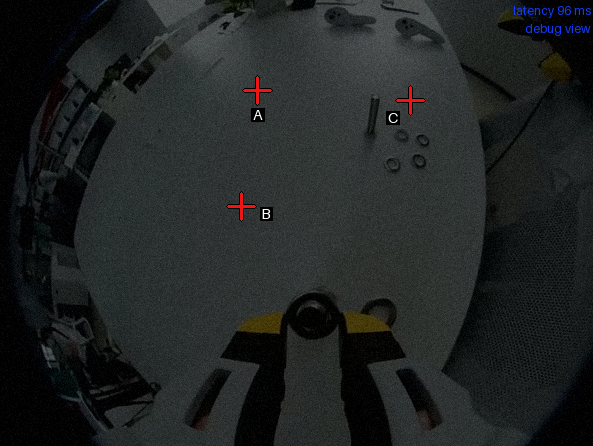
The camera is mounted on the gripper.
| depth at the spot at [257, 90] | 25.8cm |
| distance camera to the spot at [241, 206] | 21.2cm |
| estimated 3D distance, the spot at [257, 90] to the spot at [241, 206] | 20.6cm |
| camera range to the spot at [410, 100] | 20.9cm |
